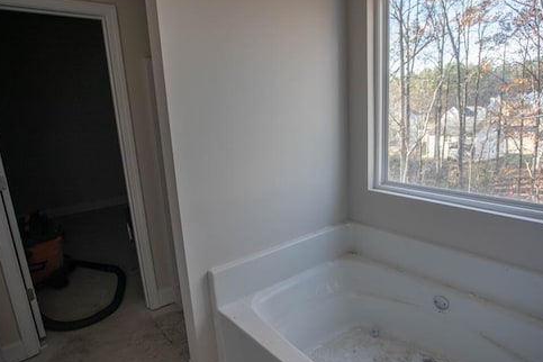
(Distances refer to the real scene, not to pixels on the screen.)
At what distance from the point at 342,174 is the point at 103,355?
1.93 meters

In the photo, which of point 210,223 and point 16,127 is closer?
point 210,223

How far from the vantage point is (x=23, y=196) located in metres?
4.82

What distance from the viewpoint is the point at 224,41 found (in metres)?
1.70

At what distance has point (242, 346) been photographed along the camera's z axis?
1.60m

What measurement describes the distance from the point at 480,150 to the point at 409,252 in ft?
2.37

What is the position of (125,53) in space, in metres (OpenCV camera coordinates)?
(-0.96, -0.85, 2.37)

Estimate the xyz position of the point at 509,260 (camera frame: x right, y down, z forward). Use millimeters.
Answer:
(1210, 402, 1608)

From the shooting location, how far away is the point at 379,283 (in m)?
2.10

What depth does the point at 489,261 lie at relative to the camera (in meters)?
1.67

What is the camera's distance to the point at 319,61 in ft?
6.80

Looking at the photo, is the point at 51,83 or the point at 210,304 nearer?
the point at 210,304

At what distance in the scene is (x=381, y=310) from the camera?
2.06 metres

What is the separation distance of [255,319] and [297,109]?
1187 millimetres

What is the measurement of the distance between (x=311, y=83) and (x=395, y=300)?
1.43 metres

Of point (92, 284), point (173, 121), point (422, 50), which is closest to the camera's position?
point (173, 121)

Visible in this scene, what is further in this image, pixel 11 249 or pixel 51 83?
pixel 51 83

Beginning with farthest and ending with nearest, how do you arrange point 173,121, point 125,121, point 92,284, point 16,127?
point 16,127, point 92,284, point 125,121, point 173,121

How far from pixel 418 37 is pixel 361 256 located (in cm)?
144

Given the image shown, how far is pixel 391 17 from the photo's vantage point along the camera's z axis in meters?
2.08

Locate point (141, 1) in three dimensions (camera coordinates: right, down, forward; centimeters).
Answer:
(-87, -120, 239)

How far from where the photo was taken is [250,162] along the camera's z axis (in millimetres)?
1862

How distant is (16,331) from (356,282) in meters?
2.15
